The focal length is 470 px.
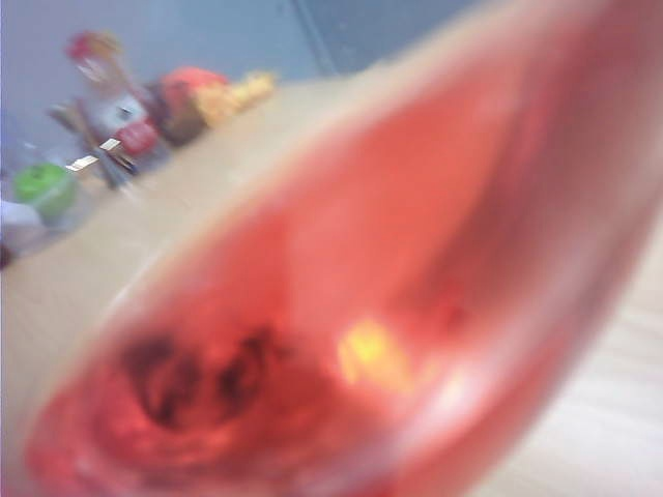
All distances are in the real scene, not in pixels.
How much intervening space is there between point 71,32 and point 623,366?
98.7 centimetres

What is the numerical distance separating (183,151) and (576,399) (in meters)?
0.798

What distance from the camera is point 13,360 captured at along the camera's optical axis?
18.62 inches

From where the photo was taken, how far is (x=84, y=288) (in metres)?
0.546

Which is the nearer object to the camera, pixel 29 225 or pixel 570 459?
pixel 570 459

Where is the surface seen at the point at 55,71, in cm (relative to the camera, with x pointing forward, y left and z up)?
(84.1, 50.2, 31.2)

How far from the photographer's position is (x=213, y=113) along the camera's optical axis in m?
0.931

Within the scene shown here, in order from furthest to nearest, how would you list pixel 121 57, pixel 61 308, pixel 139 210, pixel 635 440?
1. pixel 121 57
2. pixel 139 210
3. pixel 61 308
4. pixel 635 440

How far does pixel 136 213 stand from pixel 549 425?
0.626 meters

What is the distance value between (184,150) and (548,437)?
0.806 metres

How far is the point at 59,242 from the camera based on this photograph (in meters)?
0.729

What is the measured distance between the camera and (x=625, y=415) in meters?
0.205

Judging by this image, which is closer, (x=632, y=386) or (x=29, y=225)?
(x=632, y=386)

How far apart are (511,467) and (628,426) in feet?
0.172

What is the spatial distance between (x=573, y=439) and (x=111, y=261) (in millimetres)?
537

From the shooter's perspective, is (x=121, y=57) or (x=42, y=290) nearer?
(x=42, y=290)

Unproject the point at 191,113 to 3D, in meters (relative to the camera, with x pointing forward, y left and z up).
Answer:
(0.917, 0.284, 0.259)

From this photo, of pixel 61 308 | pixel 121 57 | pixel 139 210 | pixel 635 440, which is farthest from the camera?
pixel 121 57

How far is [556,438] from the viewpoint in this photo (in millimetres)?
209

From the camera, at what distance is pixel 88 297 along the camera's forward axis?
52.1 centimetres

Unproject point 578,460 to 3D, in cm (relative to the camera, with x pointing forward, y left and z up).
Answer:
(19.8, -10.1, -8.9)

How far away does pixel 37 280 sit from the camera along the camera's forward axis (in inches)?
24.98

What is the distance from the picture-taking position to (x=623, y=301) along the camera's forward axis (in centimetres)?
25.3
